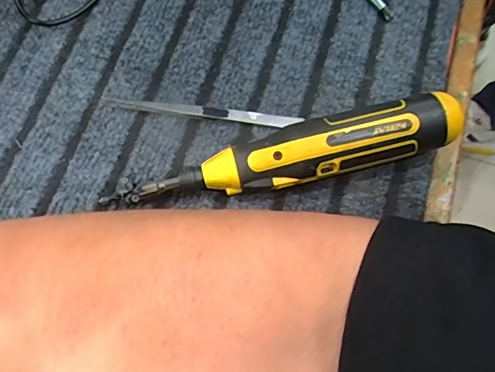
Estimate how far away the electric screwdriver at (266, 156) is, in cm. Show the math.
Opposite edges: (101, 202), (462, 109)
Real size across the line of sight ≈ 23.0 cm
Size in the image = √((462 - 101)² + (202 - 109)²) = 373 px
Focal length ≈ 480 px
Distance = focal length × real size / size in the image = 480 × 23.0 / 373 = 29.6 cm
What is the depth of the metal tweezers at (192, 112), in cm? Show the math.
Opposite edges: (105, 100), (294, 122)
Real size across the line of sight ≈ 12.8 cm
Size in the image = √((294 - 105)² + (122 - 100)²) = 190 px
Distance = focal length × real size / size in the image = 480 × 12.8 / 190 = 32.3 cm
